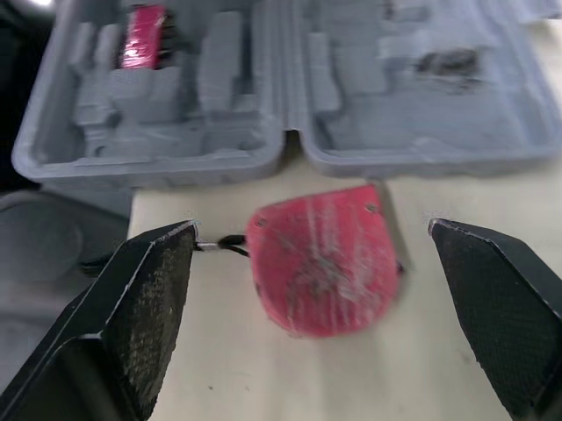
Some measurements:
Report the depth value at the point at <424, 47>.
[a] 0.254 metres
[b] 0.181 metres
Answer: b
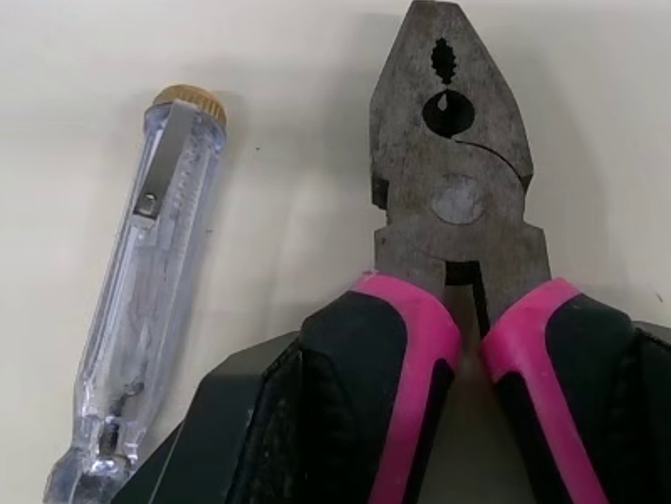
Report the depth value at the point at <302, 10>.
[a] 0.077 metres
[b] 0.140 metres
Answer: b
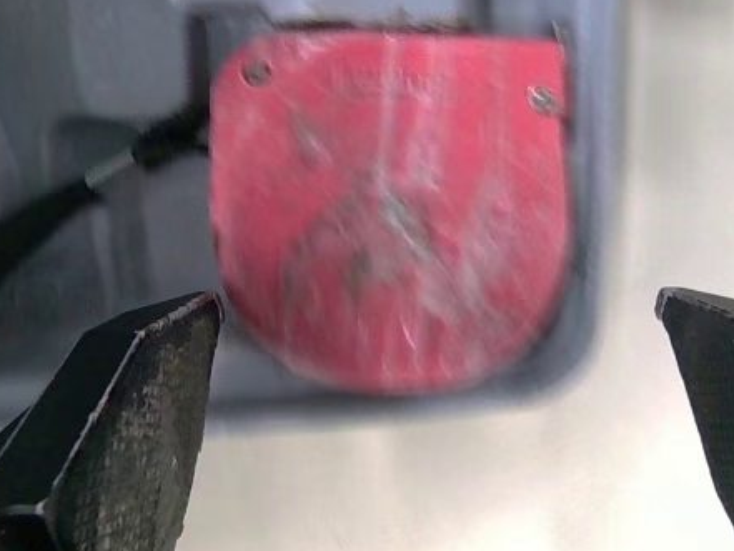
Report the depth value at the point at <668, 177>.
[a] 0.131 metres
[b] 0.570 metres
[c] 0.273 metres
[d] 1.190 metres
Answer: a
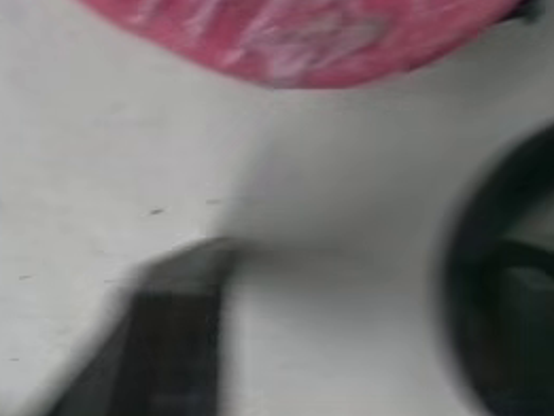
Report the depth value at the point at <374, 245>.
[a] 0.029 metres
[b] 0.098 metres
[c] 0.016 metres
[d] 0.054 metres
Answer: b
